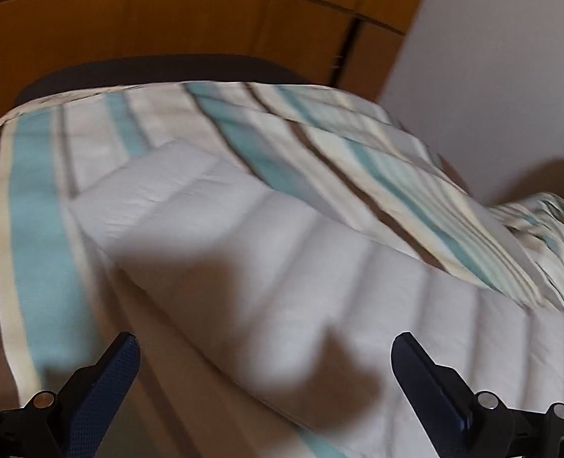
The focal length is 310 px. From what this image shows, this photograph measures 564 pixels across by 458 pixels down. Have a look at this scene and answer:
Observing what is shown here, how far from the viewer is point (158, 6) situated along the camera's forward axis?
0.583 m

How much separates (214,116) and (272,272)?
0.697 feet

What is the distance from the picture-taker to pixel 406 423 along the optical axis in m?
0.135

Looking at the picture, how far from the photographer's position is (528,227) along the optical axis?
493 millimetres

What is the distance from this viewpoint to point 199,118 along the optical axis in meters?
0.315

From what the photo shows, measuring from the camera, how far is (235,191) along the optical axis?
0.229 metres

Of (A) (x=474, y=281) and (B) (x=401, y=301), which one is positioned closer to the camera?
(B) (x=401, y=301)

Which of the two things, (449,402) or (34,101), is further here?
(34,101)

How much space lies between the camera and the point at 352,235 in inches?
8.73

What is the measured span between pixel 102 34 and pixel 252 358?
31.23 inches

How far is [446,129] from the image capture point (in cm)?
116.7

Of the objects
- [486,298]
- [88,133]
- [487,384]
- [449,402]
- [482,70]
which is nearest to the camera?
[449,402]

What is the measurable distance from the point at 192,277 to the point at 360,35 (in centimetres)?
120.4

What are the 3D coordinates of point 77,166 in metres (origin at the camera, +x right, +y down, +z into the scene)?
(-0.172, -0.057, 0.218)

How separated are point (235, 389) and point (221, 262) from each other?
0.247 feet

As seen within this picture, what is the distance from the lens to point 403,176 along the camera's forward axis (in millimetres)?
345

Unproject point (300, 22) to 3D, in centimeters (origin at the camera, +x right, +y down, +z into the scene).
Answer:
(7.0, -67.8, 84.8)

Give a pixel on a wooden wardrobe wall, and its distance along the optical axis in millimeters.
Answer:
(116, 17), 538 millimeters
